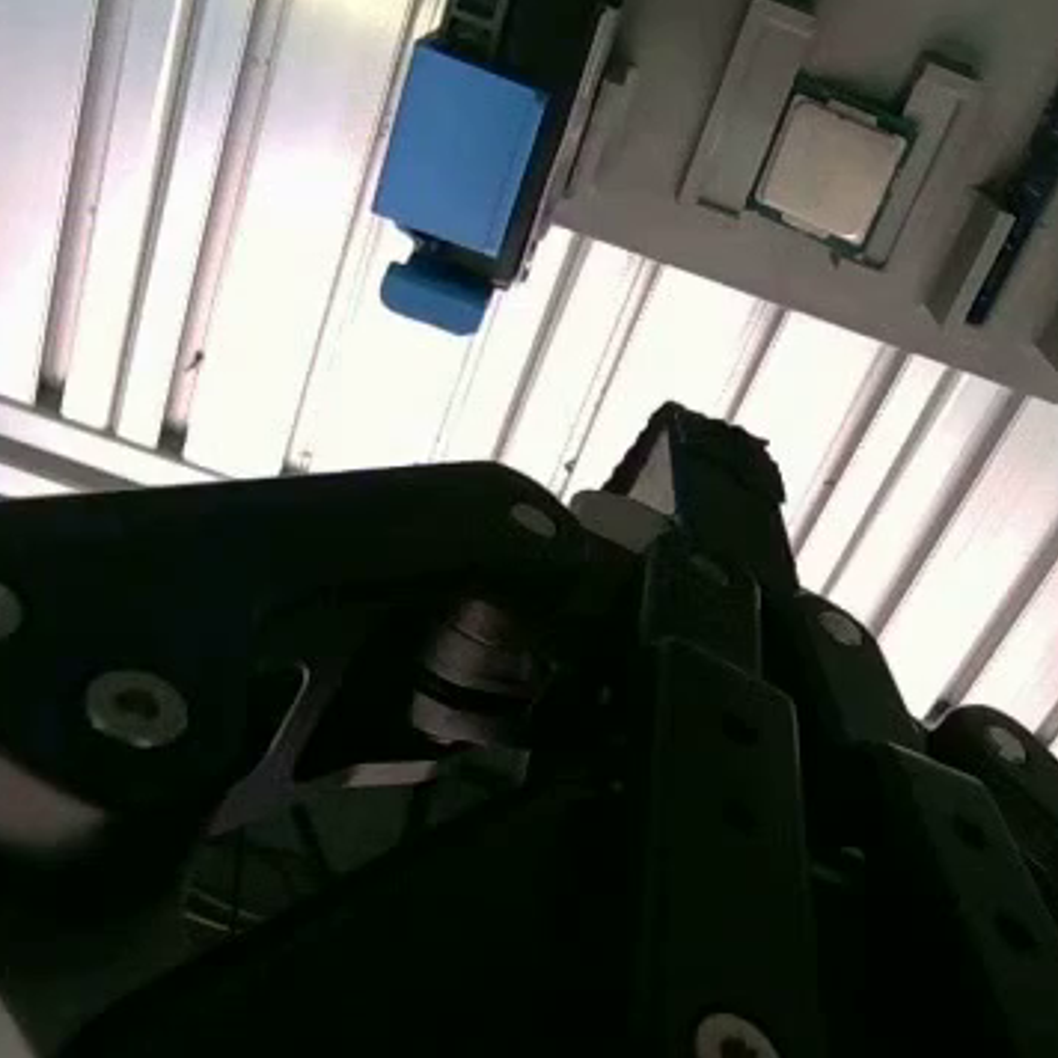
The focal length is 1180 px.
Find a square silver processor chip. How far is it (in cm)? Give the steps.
Location: (827, 173)
Endpoints: (802, 230), (855, 110)
Apparent size = sqrt((855 - 802)**2 + (230 - 110)**2) = 131 px
True size ~ 3.3 cm
Depth = focal length * true size / apparent size = 1180 * 3.3 / 131 = 29.7 cm
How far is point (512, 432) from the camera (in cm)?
37.6
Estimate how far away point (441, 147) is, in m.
0.176
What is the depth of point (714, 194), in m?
0.319
